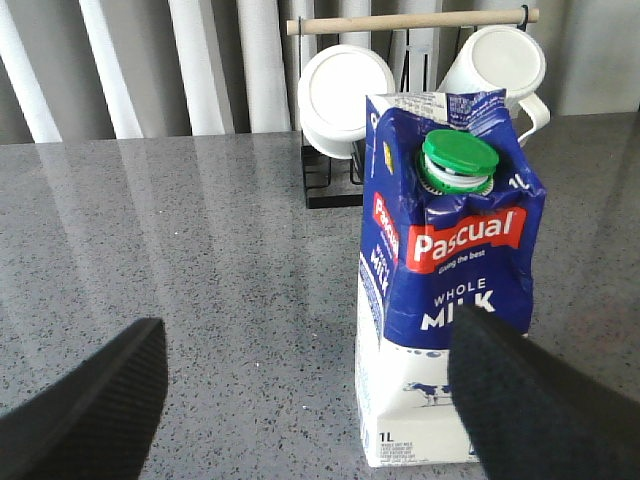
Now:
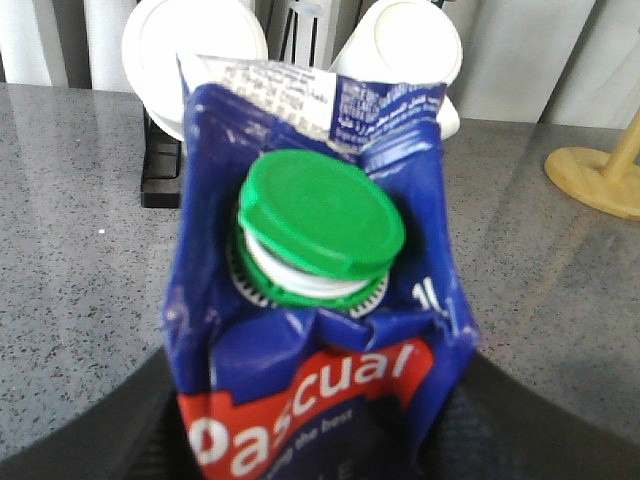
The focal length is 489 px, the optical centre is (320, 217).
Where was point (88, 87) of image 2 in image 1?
[249, 132]
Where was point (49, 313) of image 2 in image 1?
[265, 276]
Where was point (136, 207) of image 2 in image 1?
[303, 209]
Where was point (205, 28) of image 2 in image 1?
[351, 73]
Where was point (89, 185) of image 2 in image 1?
[268, 197]
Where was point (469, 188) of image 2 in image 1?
[571, 172]
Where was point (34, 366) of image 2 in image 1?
[264, 305]
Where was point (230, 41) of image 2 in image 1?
[368, 79]
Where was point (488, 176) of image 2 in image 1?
[589, 161]
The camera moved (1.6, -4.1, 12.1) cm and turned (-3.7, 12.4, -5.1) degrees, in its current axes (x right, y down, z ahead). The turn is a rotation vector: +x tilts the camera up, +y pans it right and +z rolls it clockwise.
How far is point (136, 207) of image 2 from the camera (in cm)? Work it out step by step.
In image 1: (303, 209)
Lens distortion: small
With the camera's turn undone = (303, 209) rotated by (3.7, -12.4, 5.1) degrees = (197, 170)
Shift in x = 197 - 136 = 61 px
Pixels from centre = 197 - 320 = -123 px
Depth = (focal length * move right - pixels from centre * move ahead) / shift = (489 * 1.6 - (-123) * 12.1) / 61 = (782.4 - (-1488.3)) / 61 = 2270.7 / 61 = 37.2 cm
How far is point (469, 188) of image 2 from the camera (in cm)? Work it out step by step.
In image 1: (571, 172)
Lens distortion: small
With the camera's turn undone = (571, 172) rotated by (3.7, -12.4, 5.1) degrees = (454, 161)
Shift in y = 161 - 188 = -27 px
Pixels from centre = 161 - 217 = -56 px
Depth = (focal length * move down - pixels from centre * move ahead) / shift = (489 * (-4.1) - (-56) * 12.1) / (-27) = (-2004.9 - (-677.6)) / (-27) = -1327.3 / (-27) = 49.2 cm
